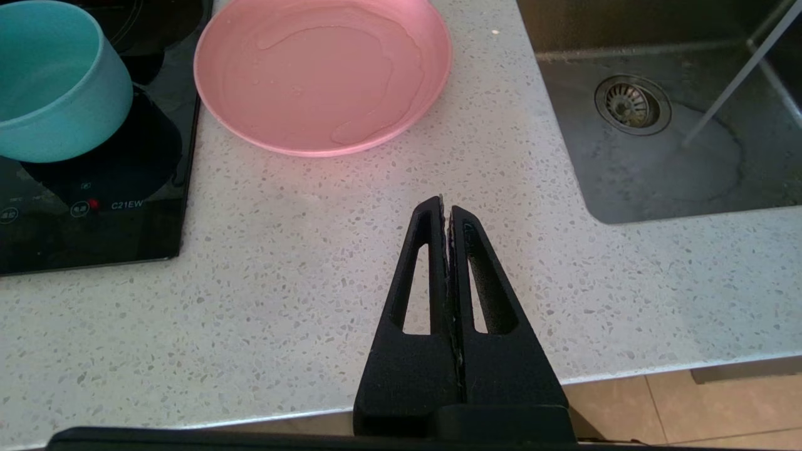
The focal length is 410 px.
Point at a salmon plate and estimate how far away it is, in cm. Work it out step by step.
Pixel: (322, 72)
Edges: (194, 78), (447, 78)
Span in pixels = 447 - 194 = 253 px
Actual span ≈ 19.6 cm
Distance = focal length * actual span / span in pixels = 410 * 19.6 / 253 = 31.8 cm
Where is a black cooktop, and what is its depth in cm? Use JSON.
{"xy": [88, 220], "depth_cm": 28.6}
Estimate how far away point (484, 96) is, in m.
0.349
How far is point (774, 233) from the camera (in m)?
0.297
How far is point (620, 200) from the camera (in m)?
0.559
